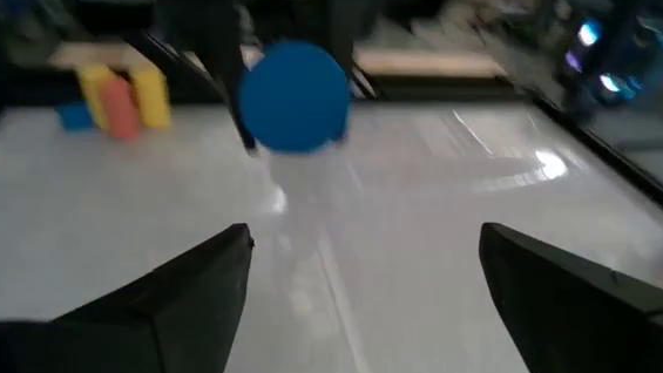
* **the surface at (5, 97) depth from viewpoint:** 41.2 centimetres
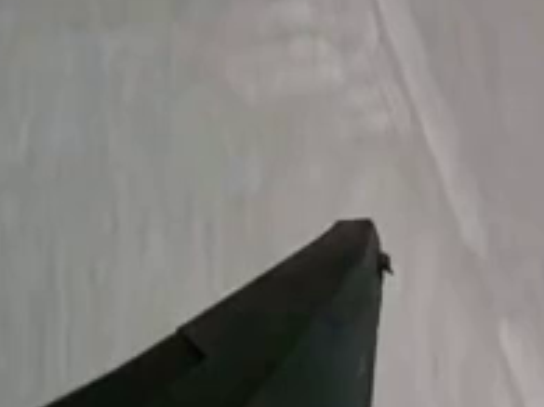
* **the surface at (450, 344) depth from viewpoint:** 25.0 centimetres
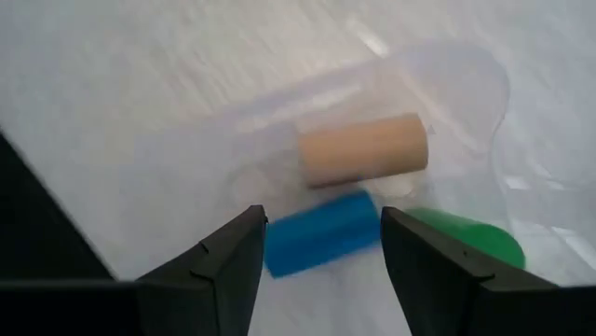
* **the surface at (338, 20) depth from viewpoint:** 18.0 centimetres
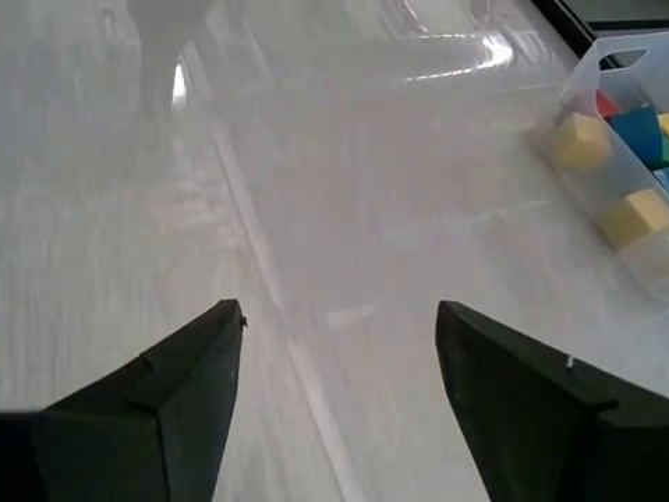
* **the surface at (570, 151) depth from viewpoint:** 37.5 centimetres
